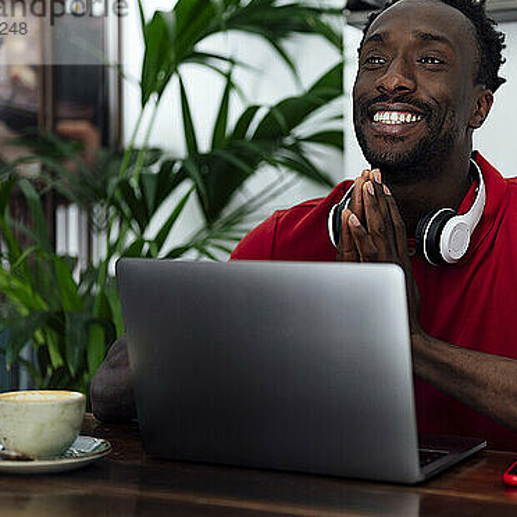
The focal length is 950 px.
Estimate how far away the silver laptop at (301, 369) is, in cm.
102.1
